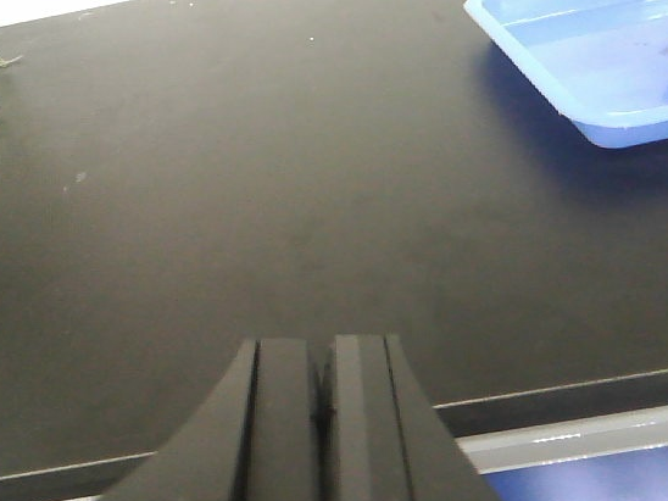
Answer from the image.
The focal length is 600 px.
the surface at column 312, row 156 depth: 0.413 metres.
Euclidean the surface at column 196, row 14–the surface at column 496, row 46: 0.381 metres.
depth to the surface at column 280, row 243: 0.346 metres.
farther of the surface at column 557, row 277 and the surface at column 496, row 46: The surface at column 496, row 46.
